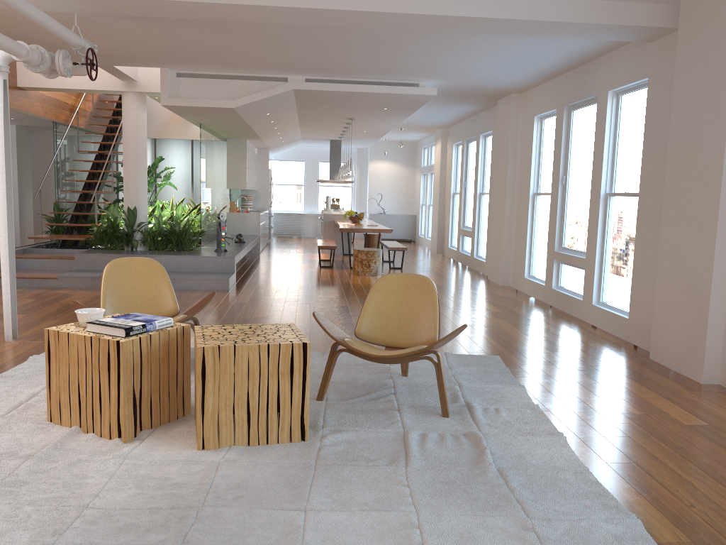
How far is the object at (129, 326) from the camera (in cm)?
331.7
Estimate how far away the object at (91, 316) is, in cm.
337.8
